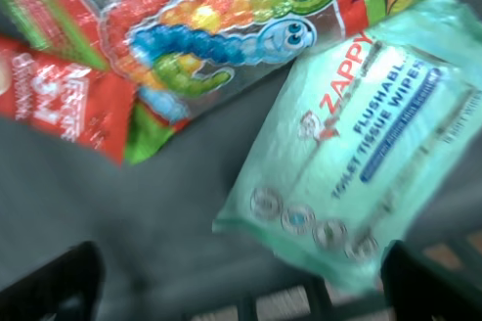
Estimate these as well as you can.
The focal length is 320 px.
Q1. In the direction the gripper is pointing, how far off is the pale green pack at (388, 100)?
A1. 4 centimeters

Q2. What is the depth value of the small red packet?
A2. 11 centimeters

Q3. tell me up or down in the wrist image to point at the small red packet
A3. Up

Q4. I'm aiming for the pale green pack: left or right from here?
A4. Right

